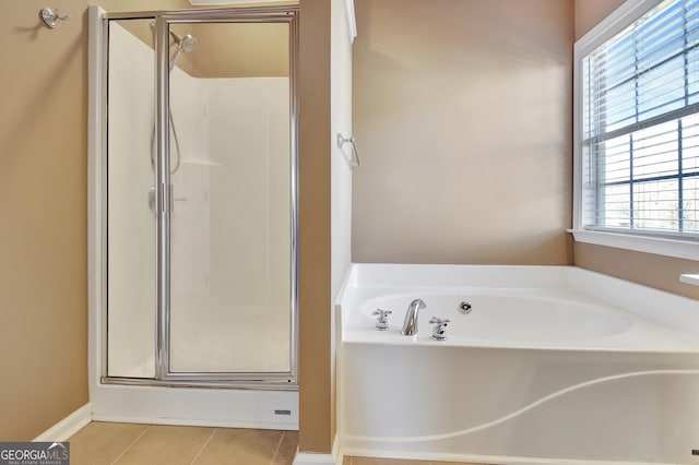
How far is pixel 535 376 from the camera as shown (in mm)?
1520

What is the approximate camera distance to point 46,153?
1667mm

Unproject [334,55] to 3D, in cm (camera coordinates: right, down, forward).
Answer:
(-6, -72, 160)

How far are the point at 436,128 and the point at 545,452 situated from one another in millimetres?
1885

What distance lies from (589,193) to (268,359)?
2.12m

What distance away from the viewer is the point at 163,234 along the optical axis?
1.96 m

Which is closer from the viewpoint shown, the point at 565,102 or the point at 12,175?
the point at 12,175

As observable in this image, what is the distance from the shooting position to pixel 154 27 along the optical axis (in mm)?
1923

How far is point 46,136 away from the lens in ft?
5.46

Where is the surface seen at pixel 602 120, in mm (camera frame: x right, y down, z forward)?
(1468, -650, 2297)

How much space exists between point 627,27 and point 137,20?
8.15 feet

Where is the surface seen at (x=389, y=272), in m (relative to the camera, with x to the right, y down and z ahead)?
(0.27, 0.27, 2.63)

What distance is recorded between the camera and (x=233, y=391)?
6.11 feet

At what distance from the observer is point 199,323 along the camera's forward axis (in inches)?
81.7

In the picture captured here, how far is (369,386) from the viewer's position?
161 centimetres

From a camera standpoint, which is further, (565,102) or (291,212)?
(565,102)

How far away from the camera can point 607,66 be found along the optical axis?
88.5 inches

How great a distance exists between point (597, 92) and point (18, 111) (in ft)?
9.51

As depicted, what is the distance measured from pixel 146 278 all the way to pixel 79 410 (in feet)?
2.16

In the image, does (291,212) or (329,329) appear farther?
(291,212)

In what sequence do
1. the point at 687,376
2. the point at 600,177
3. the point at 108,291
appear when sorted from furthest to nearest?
1. the point at 600,177
2. the point at 108,291
3. the point at 687,376

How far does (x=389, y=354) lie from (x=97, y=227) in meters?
1.50

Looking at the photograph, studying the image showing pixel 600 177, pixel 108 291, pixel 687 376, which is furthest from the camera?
pixel 600 177
